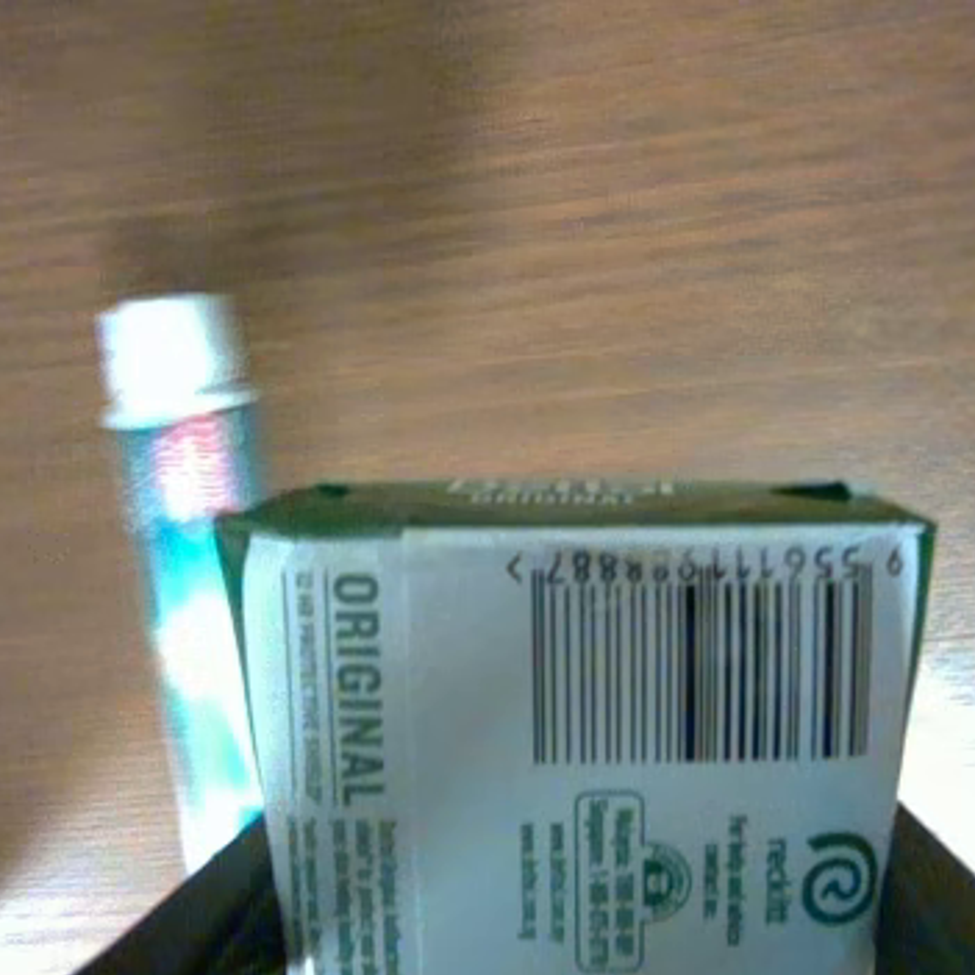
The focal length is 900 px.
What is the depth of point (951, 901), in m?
0.067
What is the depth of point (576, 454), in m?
0.202
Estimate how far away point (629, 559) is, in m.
0.066
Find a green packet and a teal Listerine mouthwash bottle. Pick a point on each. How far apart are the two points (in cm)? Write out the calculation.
Green packet: pixel (581, 665), depth: about 6.7 cm
Teal Listerine mouthwash bottle: pixel (181, 415), depth: about 18.3 cm
Difference in the image plane: about 8.3 cm
Depth difference = 18.3 - 6.7 = 11.6 cm
Straight-line distance = sqrt(difference in the image plane^2 + depth difference^2) = sqrt(8.3^2 + 11.6^2) = 14.3 cm
